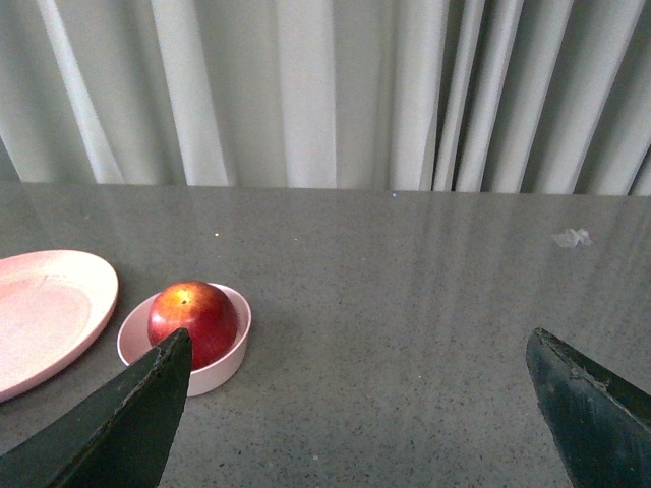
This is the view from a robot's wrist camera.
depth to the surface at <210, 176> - 725mm
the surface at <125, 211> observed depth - 658mm
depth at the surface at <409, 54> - 595mm
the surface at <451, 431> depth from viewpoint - 332mm
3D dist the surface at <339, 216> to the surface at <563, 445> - 564mm
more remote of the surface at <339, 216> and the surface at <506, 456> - the surface at <339, 216>
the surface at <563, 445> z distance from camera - 87mm
